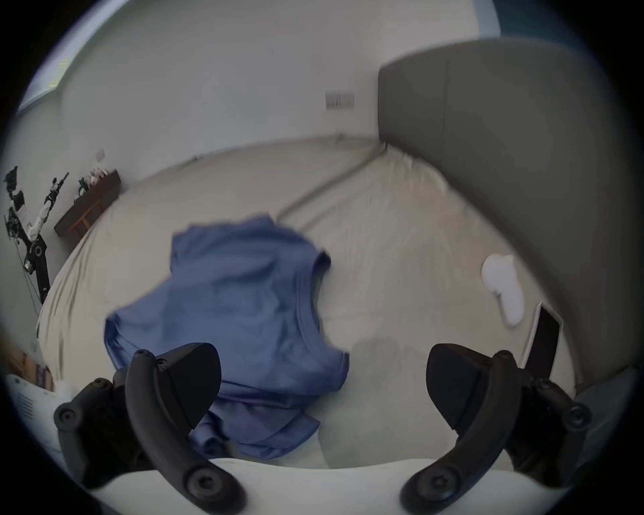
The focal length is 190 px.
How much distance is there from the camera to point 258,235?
11.05 inches

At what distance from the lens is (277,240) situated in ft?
0.900

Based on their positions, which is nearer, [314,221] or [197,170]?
[314,221]

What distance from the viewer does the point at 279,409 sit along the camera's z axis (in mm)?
144

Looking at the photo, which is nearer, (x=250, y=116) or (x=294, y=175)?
(x=294, y=175)

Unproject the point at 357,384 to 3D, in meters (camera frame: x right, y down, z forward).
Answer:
(0.034, 0.121, 0.155)

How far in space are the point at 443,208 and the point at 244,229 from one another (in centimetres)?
41.1

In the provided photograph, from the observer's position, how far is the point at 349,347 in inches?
7.18

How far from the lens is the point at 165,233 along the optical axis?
0.375 meters

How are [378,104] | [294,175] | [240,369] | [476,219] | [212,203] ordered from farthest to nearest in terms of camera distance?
[378,104] > [294,175] > [212,203] > [476,219] > [240,369]

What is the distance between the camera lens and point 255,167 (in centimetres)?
64.3

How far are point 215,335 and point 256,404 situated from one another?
3.53 inches

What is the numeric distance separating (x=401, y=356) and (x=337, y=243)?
188 mm

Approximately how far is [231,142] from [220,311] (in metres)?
1.293

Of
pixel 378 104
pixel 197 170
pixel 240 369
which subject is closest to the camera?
pixel 240 369

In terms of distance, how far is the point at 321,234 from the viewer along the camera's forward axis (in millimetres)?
315

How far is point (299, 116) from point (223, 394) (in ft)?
4.330

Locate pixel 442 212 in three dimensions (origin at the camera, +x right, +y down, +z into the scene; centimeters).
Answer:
(26.1, -9.8, 35.3)

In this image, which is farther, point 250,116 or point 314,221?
point 250,116

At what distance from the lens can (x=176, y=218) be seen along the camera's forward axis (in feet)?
1.381

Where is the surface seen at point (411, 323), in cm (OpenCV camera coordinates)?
(10.2, 7.5, 19.4)

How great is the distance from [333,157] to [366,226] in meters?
0.450

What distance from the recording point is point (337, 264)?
26.6cm
